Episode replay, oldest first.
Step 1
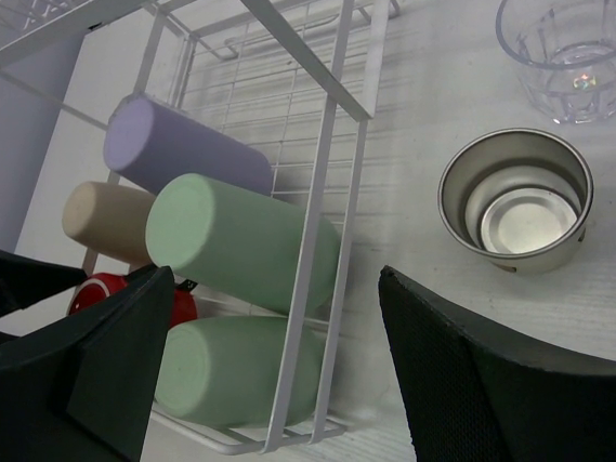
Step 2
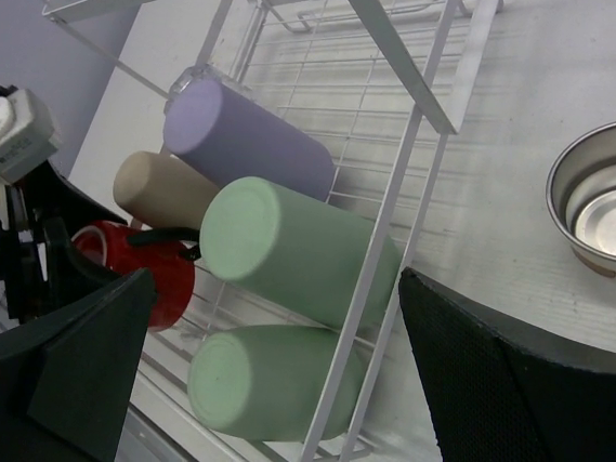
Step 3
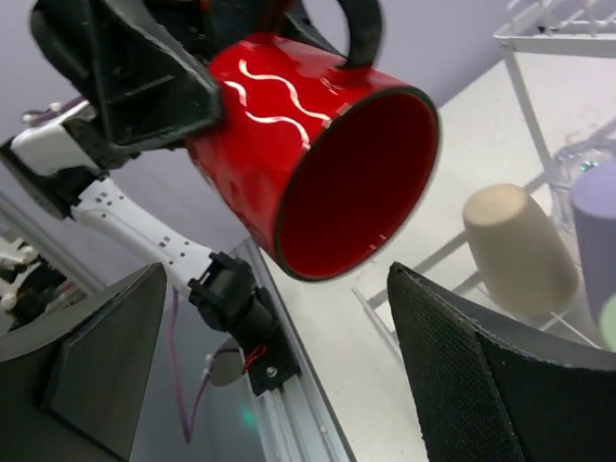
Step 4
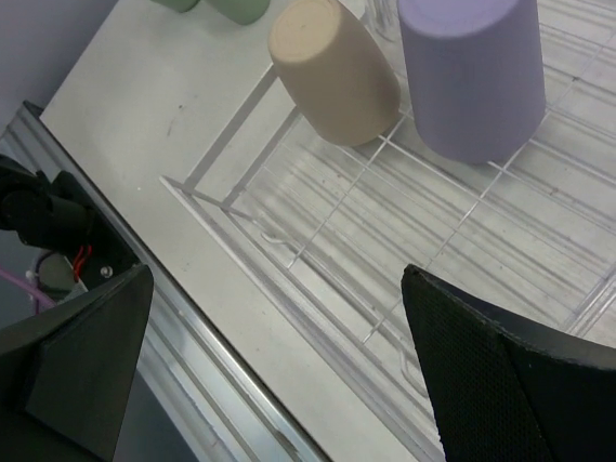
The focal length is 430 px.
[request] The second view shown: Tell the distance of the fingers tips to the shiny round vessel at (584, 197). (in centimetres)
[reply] ~23.5 cm.
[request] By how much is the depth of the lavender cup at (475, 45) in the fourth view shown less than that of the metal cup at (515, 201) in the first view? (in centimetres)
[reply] 10.6 cm.
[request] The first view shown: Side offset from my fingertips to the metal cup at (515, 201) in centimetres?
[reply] 17.2 cm to the right.
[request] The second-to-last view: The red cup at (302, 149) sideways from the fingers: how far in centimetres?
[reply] 0.9 cm to the right.
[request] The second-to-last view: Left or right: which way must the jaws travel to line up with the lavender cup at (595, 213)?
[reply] Right.
